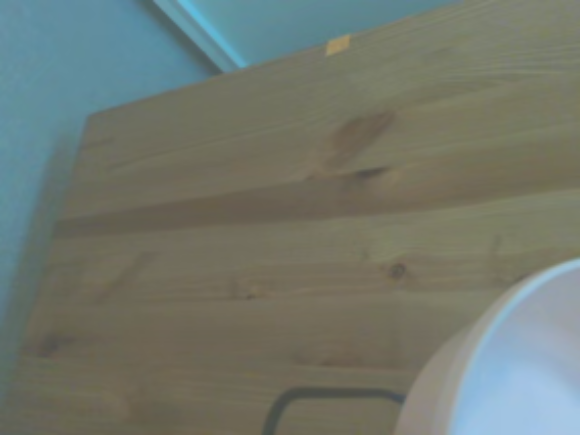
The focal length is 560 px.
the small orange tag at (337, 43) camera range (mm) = 469
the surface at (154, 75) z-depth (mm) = 859
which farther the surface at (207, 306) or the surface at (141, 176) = surface at (141, 176)
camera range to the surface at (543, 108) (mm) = 348
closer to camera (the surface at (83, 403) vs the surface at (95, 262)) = surface at (83, 403)
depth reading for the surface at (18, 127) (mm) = 657
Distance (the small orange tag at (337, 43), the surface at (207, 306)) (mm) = 242
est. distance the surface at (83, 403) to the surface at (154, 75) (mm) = 549
